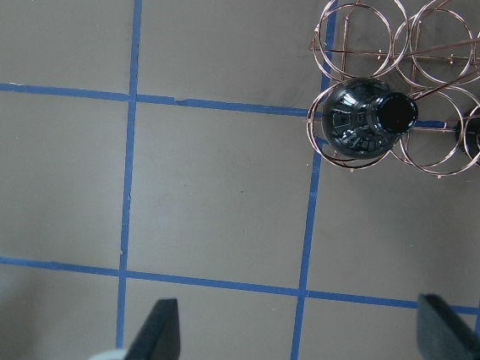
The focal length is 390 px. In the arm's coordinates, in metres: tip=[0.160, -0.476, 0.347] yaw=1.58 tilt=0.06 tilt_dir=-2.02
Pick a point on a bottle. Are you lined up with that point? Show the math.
Bottle: at (367, 117)
Going straight down, the gripper lands at: (292, 188)
Offset right in the picture ≈ 0.052 m
Offset up in the picture ≈ 0.080 m
Picture right, in the arm's axes = (cos(yaw), sin(yaw)) = (cos(1.58), sin(1.58)) = (-0.009, 1.000)
Picture up, in the arm's axes = (-sin(yaw), cos(yaw)) = (-1.000, -0.009)
Move = offset right × picture right + offset up × picture up = 0.052 × (-0.009, 1.000) + 0.080 × (-1.000, -0.009) = (-0.080, 0.051) m
Target = tip + move = (0.160, -0.476) + (-0.080, 0.051) = (0.080, -0.425) m
Length of the move = √((-0.080)² + 0.051²) = 0.095 m
Lined up (within 0.02 m)? 0.095 ≥ 0.02, so no
